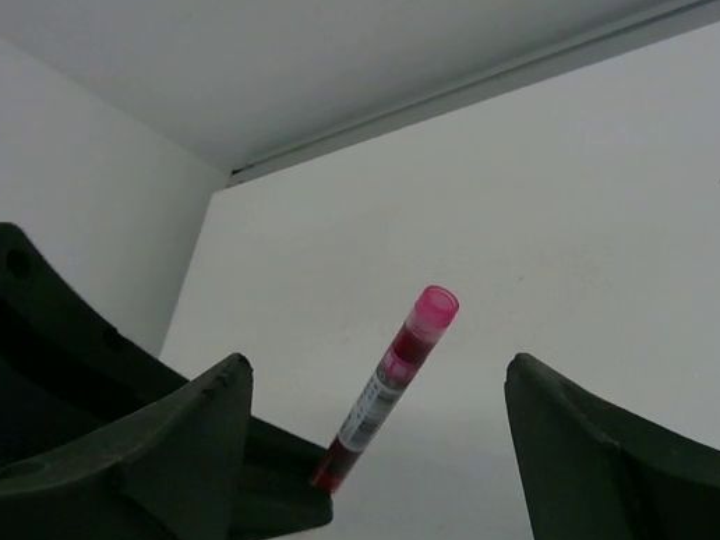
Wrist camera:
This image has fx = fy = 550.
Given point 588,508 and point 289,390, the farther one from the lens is point 289,390.
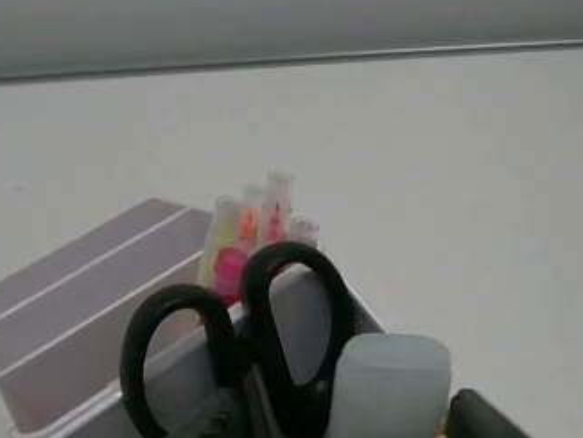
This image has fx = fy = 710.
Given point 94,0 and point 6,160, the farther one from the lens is point 94,0.
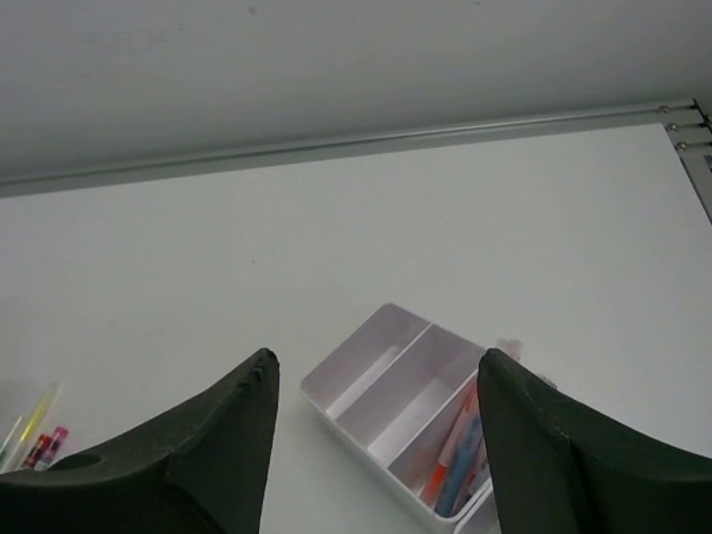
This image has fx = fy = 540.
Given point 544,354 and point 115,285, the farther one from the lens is point 115,285.
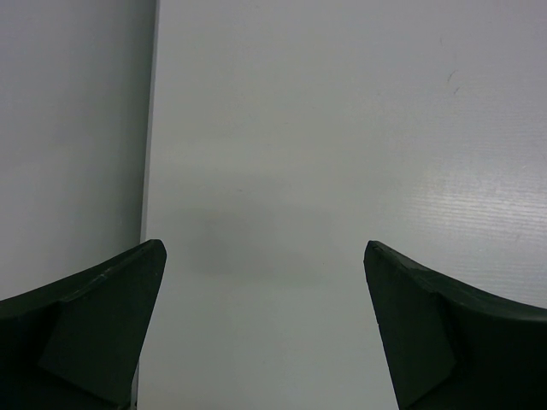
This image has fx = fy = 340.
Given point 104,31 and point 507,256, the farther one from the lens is point 104,31.
